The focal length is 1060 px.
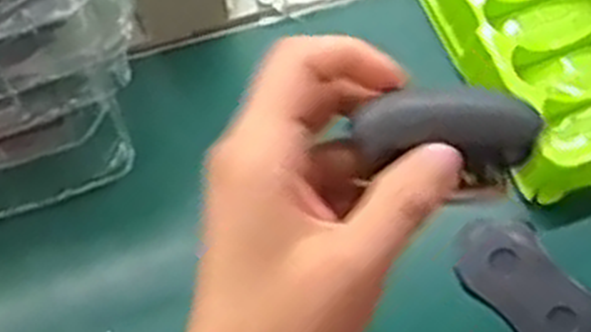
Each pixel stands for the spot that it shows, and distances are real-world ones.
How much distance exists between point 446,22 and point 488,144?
0.19 metres

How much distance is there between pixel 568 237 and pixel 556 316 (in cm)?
3.7

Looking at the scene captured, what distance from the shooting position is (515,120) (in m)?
0.35

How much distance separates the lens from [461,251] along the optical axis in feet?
1.59

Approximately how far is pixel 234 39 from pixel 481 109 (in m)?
0.22

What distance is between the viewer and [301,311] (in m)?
0.33

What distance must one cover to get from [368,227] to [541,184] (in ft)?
0.61

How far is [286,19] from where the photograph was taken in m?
0.54

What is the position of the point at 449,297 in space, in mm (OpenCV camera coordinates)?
(69, 59, 477)

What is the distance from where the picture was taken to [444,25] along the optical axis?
525 mm

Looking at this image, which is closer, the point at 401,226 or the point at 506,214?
the point at 401,226

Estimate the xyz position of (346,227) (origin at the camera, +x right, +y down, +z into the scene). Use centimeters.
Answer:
(1.6, 1.9, 32.8)

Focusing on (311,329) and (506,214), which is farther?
(506,214)

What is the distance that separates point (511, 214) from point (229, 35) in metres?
0.17

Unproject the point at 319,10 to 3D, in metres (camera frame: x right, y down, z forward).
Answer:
(0.012, -0.079, 0.539)

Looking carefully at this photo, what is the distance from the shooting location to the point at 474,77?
0.52 metres

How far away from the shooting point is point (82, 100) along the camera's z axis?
1.559 ft

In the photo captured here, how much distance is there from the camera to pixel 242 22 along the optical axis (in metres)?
0.54

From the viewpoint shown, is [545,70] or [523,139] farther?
[545,70]

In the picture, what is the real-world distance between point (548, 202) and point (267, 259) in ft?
0.65

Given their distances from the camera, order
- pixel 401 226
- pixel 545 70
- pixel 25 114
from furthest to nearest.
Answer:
pixel 545 70, pixel 25 114, pixel 401 226

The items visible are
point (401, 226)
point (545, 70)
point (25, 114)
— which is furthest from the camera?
point (545, 70)

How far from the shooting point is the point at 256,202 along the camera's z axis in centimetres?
33.5
